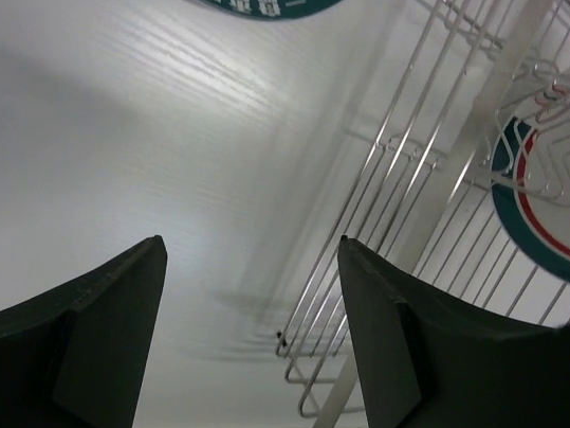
The plate at pixel (550,146) sits fourteen inches from the camera.
With respect to the fingers, the plate at pixel (550,146) is located on the right.
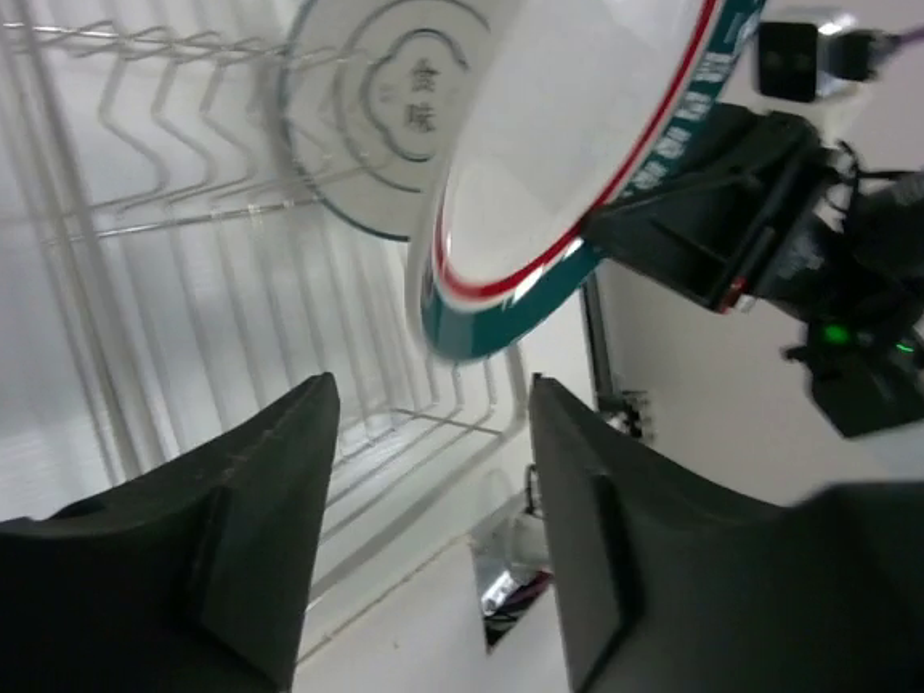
The plate at pixel (390,36) sits seventeen inches from the camera.
With respect to the fingers, the plate at pixel (390,36) is located on the left.
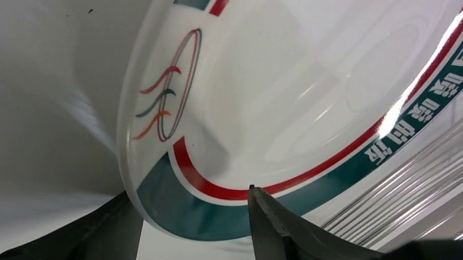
The plate at pixel (283,76) sits five inches from the camera.
With respect to the fingers, the plate at pixel (283,76) is located on the right.
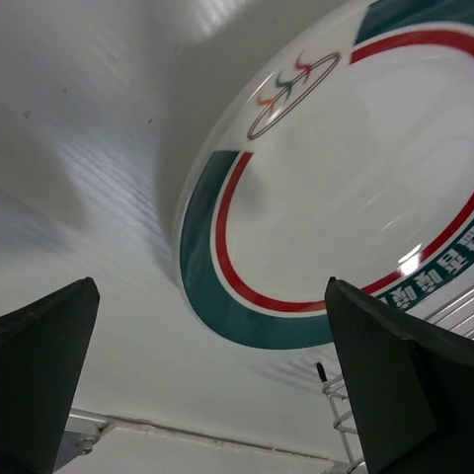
The plate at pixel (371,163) sits seven inches from the camera.
With respect to the fingers, the plate is located on the right.
